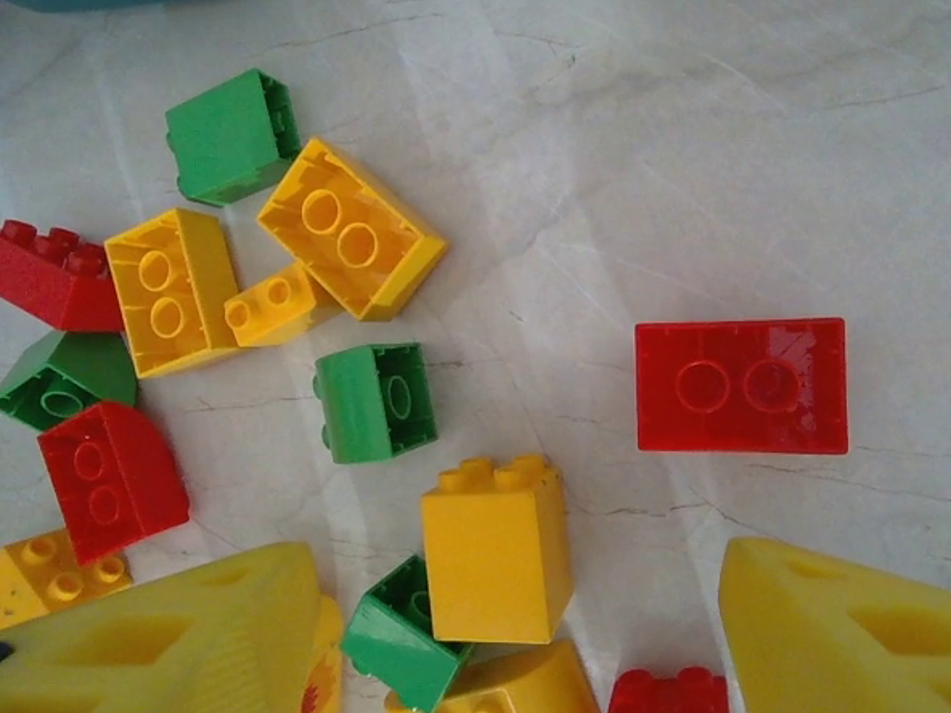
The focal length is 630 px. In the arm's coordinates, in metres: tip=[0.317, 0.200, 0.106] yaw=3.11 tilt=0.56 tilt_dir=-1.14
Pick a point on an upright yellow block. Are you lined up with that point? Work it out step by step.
Upright yellow block: pixel (498, 546)
Going straight down, the gripper lands at: (603, 468)
Gap right in the picture ≈ -0.022 m
Gap up in the picture ≈ -0.016 m
Picture right, in the arm's axes = (cos(yaw), sin(yaw)) = (cos(3.11), sin(3.11)) = (-1.000, 0.032)
Picture up, in the arm's axes = (-sin(yaw), cos(yaw)) = (-0.032, -1.000)
Move = gap right × picture right + gap up × picture up = -0.022 × (-1.000, 0.032) + (-0.016) × (-0.032, -1.000) = (0.023, 0.015) m
Goal = tip + move = (0.317, 0.200) + (0.023, 0.015) = (0.340, 0.215) m
Distance to move = √(0.023² + 0.015²) = 0.027 m
Lined up (within 0.02 m)? 0.027 ≥ 0.02, so no
